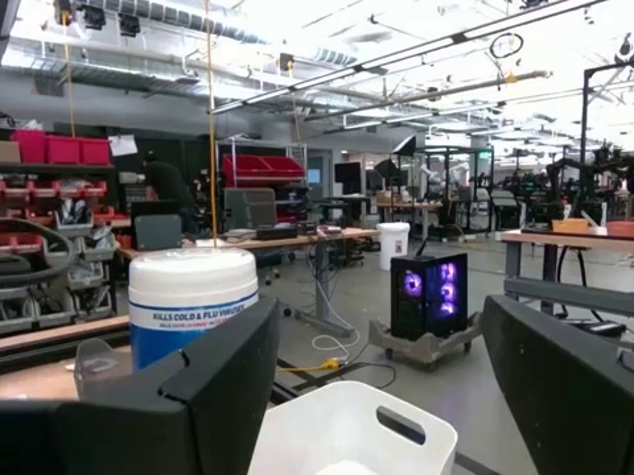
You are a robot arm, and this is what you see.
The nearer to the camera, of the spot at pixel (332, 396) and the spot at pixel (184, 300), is the spot at pixel (184, 300).
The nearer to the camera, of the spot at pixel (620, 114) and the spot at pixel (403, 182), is the spot at pixel (620, 114).
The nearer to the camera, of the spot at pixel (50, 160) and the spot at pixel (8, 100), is the spot at pixel (50, 160).
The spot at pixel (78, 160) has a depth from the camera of 2.5 m.
